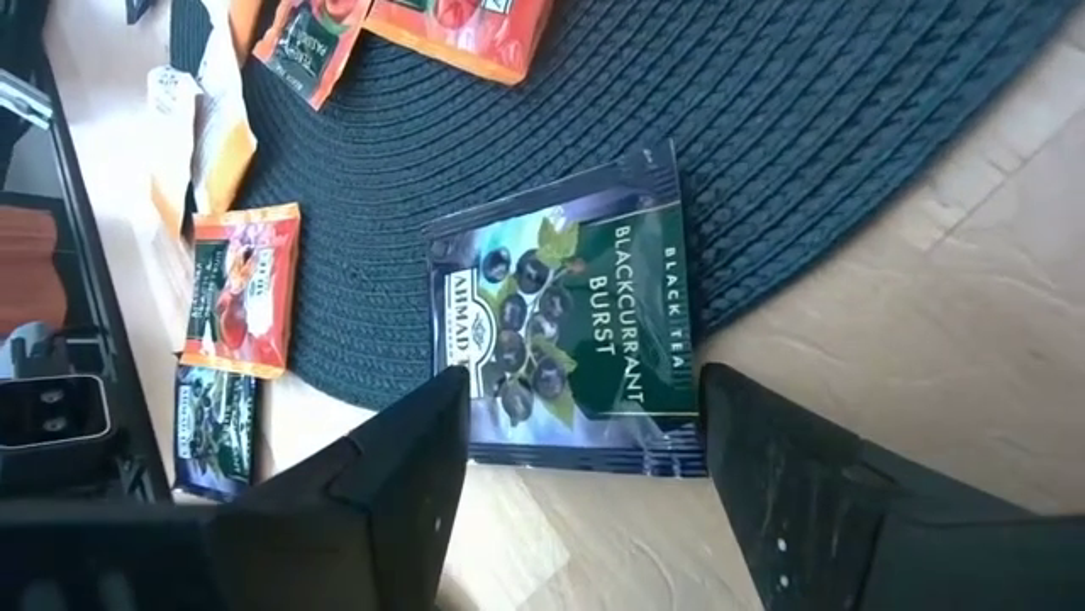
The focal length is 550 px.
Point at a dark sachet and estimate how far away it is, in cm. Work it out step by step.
Pixel: (560, 304)
Opposite edges: (549, 184), (574, 468)
Size in the image = √((574 - 549)² + (468 - 184)²) = 285 px
Physical size ≈ 6.4 cm
Depth = focal length · physical size / size in the image = 550 · 6.4 / 285 = 12.4 cm
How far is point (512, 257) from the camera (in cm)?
13.2
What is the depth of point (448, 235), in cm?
14.7
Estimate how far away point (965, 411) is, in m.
0.082
